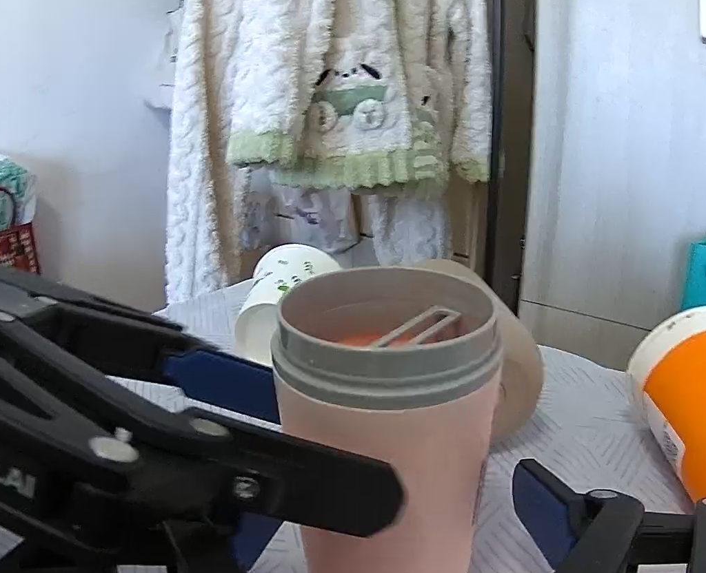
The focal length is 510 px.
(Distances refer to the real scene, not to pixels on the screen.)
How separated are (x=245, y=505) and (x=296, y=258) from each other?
0.28 metres

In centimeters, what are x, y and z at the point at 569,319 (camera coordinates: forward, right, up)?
(93.9, 42.0, -5.7)

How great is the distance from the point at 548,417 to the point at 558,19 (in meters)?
0.83

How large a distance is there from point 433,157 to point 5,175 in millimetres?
990

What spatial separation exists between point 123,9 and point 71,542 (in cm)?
152.8

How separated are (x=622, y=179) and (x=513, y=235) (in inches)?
16.06

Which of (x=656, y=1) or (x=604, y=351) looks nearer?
(x=656, y=1)

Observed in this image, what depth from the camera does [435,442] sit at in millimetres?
112

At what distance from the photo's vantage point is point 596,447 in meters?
0.24

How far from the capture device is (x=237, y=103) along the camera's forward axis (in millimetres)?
726

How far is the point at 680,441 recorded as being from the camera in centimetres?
19.1

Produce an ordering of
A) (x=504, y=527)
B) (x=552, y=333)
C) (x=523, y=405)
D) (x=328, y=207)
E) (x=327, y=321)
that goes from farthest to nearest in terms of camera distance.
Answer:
(x=328, y=207), (x=552, y=333), (x=523, y=405), (x=504, y=527), (x=327, y=321)

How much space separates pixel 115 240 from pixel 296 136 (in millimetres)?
899

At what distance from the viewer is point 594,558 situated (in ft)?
0.21

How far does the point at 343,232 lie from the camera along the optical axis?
1.38 m

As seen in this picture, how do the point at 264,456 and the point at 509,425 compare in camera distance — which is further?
the point at 509,425

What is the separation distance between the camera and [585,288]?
2.967ft

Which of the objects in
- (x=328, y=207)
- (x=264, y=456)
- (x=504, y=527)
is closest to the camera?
(x=264, y=456)

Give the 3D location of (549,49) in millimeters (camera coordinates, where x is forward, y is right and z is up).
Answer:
(834, 349, 453)

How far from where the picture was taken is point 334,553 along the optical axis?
0.415 ft

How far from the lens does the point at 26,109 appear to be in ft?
3.55

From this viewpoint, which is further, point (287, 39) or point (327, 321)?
point (287, 39)

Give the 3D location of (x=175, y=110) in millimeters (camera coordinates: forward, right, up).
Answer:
(900, -339, 342)
